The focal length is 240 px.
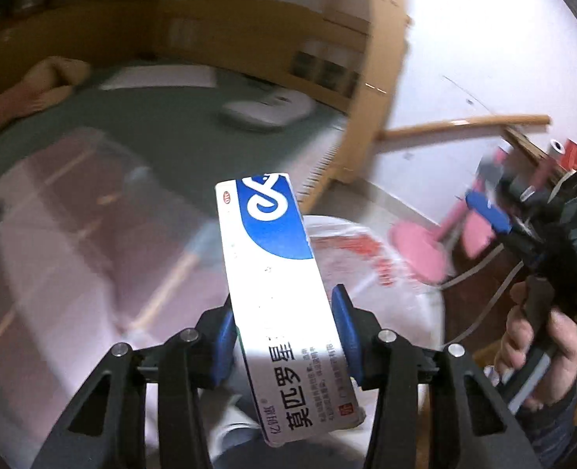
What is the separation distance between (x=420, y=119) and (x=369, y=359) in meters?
1.15

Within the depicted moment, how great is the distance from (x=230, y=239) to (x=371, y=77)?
22.73 inches

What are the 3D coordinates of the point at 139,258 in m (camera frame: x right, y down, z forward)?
(-0.203, 0.034, 0.284)

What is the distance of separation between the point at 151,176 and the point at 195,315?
276 millimetres

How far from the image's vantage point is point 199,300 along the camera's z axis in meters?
0.28

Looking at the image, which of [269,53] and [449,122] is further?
[269,53]

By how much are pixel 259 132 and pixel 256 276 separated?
23.74 inches

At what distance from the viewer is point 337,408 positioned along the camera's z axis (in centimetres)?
7.4

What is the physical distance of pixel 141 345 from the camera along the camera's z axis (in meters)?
0.22

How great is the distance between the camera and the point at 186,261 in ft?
1.01

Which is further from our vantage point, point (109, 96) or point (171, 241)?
point (109, 96)

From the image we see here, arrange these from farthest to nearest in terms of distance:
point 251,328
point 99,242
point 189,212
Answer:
1. point 189,212
2. point 99,242
3. point 251,328

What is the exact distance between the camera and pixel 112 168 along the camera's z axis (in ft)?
1.19

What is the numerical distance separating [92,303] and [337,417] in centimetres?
29.7

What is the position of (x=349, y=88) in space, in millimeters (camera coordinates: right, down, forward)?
(267, -637, 891)

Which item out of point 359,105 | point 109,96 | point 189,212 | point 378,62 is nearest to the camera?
point 189,212

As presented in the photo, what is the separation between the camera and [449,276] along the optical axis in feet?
3.31

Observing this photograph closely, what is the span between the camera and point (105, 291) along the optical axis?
9.03 inches

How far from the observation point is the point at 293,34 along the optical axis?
81.0 cm

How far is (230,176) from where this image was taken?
18.08 inches

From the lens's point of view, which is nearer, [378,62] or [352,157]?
[378,62]

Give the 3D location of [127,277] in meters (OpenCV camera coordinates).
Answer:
(-0.210, 0.057, 0.260)

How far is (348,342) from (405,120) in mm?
1138
